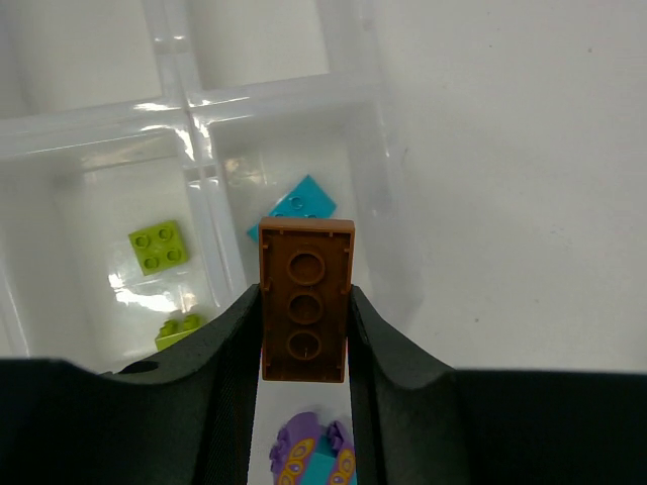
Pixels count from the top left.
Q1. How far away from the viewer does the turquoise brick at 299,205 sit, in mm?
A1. 273

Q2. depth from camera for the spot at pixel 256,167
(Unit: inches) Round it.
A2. 12

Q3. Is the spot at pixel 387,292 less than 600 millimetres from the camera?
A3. yes

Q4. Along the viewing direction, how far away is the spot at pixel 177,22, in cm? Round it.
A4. 22

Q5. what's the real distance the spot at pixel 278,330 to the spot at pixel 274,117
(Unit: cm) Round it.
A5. 15

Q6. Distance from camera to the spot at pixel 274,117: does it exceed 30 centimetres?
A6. no

